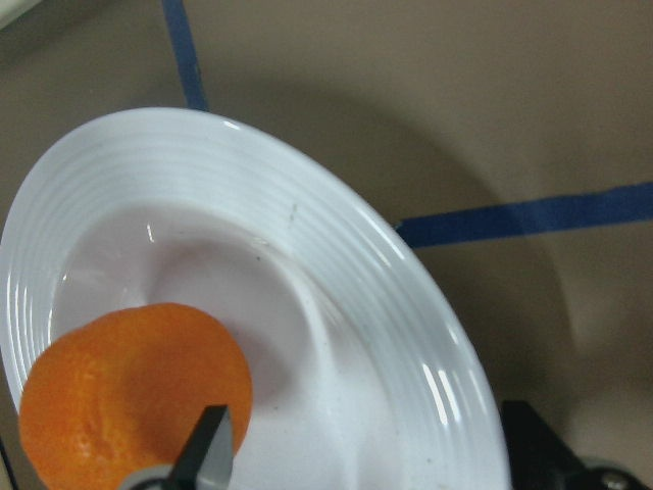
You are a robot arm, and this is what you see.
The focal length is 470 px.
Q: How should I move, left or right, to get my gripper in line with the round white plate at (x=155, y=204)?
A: Pretty sure it's left.
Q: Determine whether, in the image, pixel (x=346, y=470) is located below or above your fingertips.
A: Pixel (x=346, y=470) appears below the fingertips in the image.
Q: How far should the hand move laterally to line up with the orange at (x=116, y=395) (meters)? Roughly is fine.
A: Estimate: 0.07 m to the left.
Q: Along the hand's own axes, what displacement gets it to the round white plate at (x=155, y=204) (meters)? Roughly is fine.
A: It's 0.07 m to the left, 0.07 m up and 0.01 m forward in the gripper's frame.
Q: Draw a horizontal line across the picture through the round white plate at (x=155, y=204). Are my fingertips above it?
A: No.
